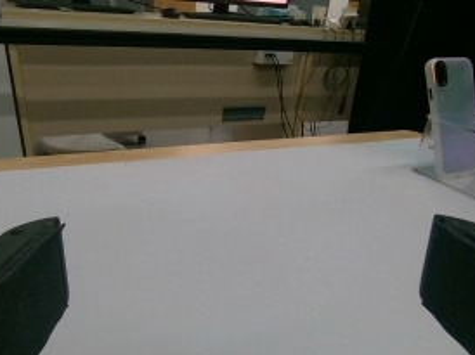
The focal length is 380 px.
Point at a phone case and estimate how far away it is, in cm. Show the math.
Location: (453, 118)
Edges: (451, 58), (451, 175)
Size in the image = 175 - 58 = 117 px
Physical size ~ 14.9 cm
Distance = focal length * physical size / size in the image = 380 * 14.9 / 117 = 48.4 cm
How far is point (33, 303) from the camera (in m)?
0.077
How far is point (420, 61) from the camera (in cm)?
135.9
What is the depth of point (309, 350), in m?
0.219
